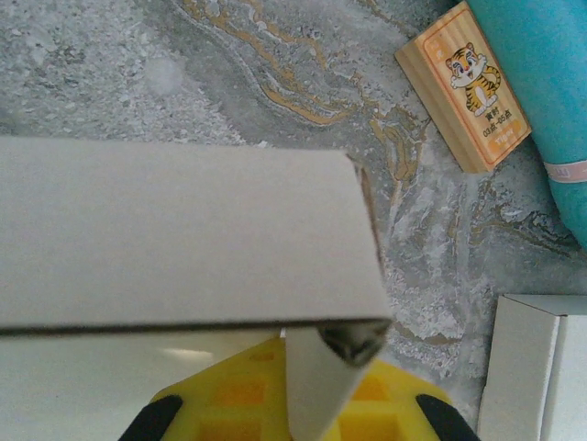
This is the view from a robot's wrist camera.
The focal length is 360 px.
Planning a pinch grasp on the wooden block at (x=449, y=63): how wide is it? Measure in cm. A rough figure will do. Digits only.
3

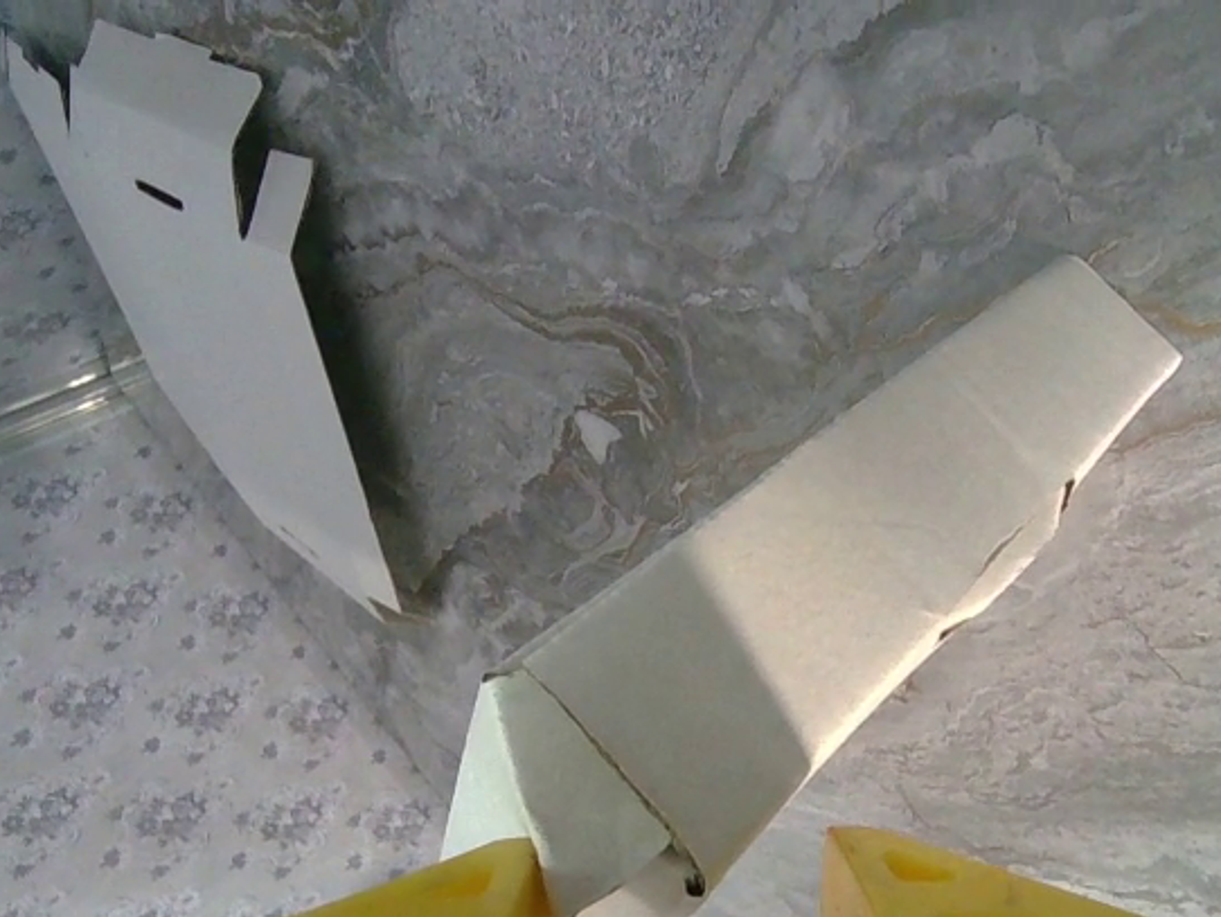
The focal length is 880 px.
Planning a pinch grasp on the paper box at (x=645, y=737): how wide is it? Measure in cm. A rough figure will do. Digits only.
3

